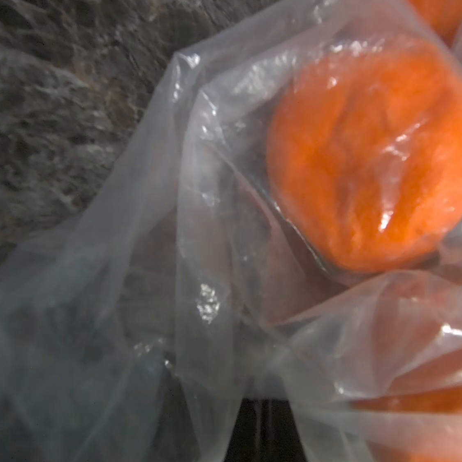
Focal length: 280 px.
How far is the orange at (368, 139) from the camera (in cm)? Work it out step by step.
Actual span ~ 5.9 cm
Edge pixels: (300, 70), (453, 226)
Span in the image = sqrt((453 - 300)**2 + (226 - 70)**2) = 219 px
Depth = focal length * actual span / span in the image = 280 * 5.9 / 219 = 7.5 cm
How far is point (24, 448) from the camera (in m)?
0.072
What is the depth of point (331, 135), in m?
0.075
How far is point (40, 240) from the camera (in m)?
0.080
